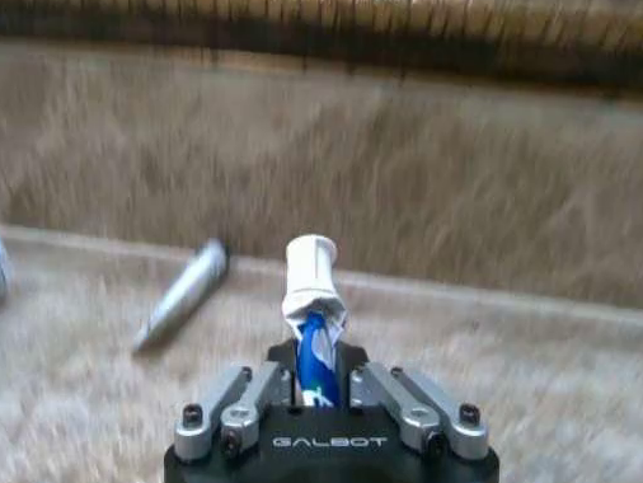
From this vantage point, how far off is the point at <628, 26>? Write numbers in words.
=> two hundred seventy-six millimetres
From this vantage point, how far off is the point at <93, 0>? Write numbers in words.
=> two hundred ninety-three millimetres
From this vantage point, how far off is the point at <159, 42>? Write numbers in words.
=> three hundred one millimetres
